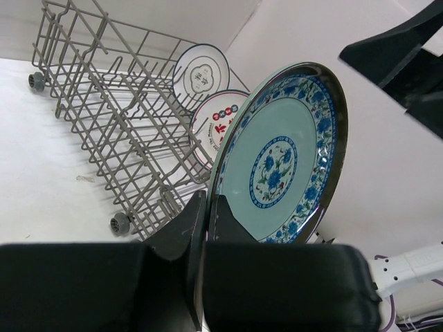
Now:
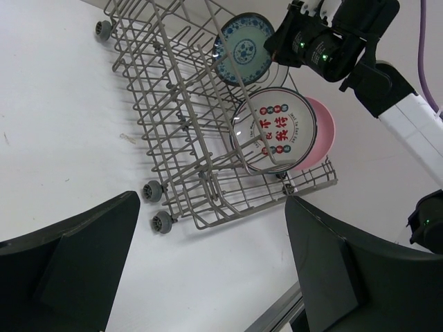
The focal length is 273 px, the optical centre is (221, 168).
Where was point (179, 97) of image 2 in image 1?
[130, 125]
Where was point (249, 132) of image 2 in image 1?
[208, 140]
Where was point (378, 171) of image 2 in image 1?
hidden
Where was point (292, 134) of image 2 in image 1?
hidden
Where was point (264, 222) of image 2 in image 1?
hidden
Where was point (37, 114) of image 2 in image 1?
out of view
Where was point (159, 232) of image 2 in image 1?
hidden
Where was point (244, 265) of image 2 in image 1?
hidden
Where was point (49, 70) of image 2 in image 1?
out of view
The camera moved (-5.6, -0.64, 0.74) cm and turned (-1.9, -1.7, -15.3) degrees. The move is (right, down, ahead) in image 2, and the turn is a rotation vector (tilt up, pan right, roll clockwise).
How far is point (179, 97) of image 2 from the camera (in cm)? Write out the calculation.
Same point in image 1: (130, 125)
Lens distortion: small
Corrected for the turn = (130, 125) rotated by (1.9, 1.7, 15.3) degrees = (154, 95)
Parallax in x = 154 - 179 = -25 px
Pixels from centre = 154 - 221 = -67 px
Depth = (focal length × move right - pixels from centre × move ahead) / parallax = (273 × (-5.6) - (-67) × 0.74) / (-25) = (-1528.8 - (-49.58)) / (-25) = -1479.22 / (-25) = 59.2 cm
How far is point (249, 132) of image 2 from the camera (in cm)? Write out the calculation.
Same point in image 1: (208, 140)
Lens distortion: small
Corrected for the turn = (208, 140) rotated by (1.9, 1.7, 15.3) degrees = (225, 130)
Parallax in x = 225 - 249 = -24 px
Pixels from centre = 225 - 221 = 4 px
Depth = (focal length × move right - pixels from centre × move ahead) / parallax = (273 × (-5.6) - 4 × 0.74) / (-24) = (-1528.8 - 2.96) / (-24) = -1531.76 / (-24) = 63.8 cm
